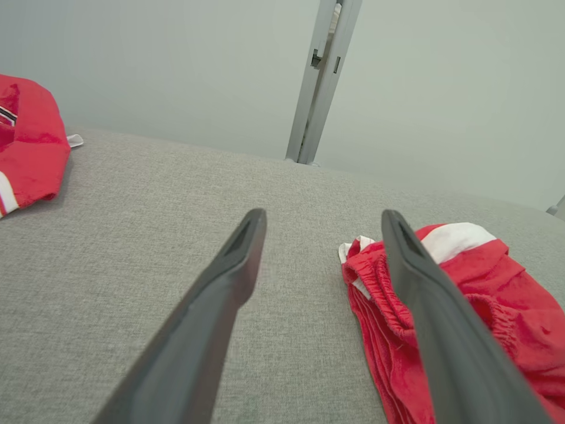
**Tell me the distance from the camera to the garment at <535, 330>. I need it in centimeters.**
~16.8cm.

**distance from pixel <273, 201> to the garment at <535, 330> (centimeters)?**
~25.0cm.

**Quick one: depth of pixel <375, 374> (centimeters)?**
~18.8cm.

